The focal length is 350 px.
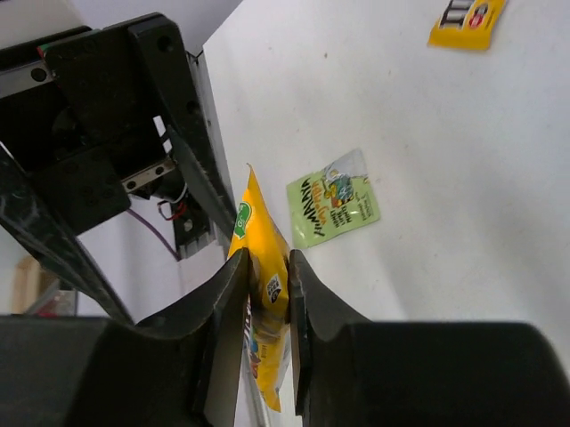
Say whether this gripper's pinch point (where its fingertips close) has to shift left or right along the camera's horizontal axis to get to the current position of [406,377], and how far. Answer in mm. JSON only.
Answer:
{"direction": "right", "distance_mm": 17}

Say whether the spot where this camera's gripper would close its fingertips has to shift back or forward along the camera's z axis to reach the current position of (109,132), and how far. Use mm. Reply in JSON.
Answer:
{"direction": "forward", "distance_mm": 37}

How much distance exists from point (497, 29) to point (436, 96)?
76 mm

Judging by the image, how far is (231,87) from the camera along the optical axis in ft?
1.913

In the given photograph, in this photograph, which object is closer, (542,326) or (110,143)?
(110,143)

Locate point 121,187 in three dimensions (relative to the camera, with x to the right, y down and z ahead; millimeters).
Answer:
(-98, -19, 207)

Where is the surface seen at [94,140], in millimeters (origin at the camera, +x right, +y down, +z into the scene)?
(-101, -41, 184)

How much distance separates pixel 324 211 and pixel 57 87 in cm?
28.1

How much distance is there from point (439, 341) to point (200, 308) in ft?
0.206

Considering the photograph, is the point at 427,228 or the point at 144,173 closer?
the point at 144,173

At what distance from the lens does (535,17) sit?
1.004 ft

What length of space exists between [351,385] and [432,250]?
31.5cm

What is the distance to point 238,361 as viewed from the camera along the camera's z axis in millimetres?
95

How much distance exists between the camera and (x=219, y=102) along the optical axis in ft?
1.961

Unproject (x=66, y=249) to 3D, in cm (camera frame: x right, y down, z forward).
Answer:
(-10.1, 1.4, 15.9)

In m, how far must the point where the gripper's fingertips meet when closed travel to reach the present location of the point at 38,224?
0.106

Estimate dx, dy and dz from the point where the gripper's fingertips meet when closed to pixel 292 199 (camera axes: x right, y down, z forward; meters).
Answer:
(0.015, -0.040, 0.287)

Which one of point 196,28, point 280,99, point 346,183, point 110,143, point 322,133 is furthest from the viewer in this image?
point 196,28

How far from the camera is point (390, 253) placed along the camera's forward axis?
0.343 metres

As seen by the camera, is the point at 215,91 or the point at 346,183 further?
the point at 215,91

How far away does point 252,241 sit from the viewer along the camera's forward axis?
0.480 ft

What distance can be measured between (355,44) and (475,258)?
29.5cm

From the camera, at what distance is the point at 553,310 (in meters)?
0.254

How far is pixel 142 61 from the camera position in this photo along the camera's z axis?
170 millimetres

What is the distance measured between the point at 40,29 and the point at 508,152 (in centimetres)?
33.5

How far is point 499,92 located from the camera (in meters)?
0.311

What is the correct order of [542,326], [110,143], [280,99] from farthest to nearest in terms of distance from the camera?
1. [280,99]
2. [542,326]
3. [110,143]
